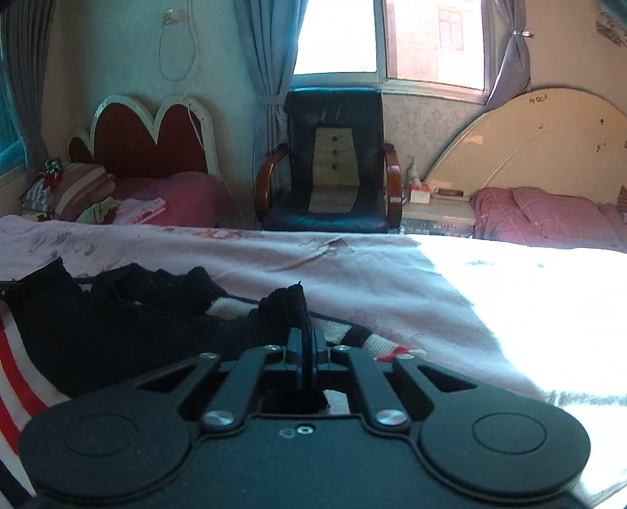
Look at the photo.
Is a black leather armchair in the frame?
yes
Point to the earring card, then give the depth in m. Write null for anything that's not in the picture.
null
From where this photo was taken, how far away is point (405, 137)?
1.3m or so.
